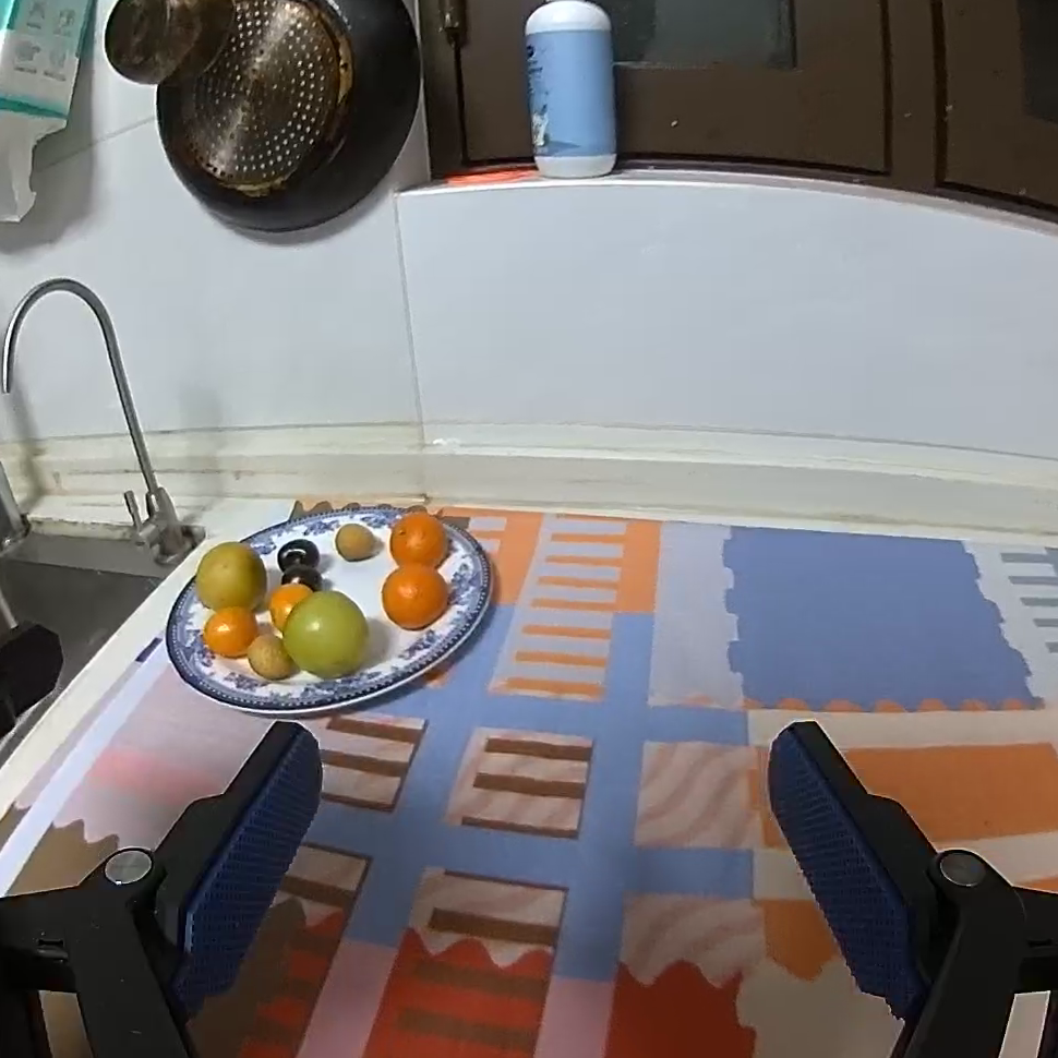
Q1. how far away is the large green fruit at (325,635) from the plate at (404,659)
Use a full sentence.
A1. A straight line from the plate at (404,659) to the large green fruit at (325,635) would be 47 mm long.

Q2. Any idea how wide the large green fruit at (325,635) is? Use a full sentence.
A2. The real width of the large green fruit at (325,635) is roughly 48 mm.

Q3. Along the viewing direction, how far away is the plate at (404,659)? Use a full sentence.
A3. The photo places the plate at (404,659) at a depth of 367 mm.

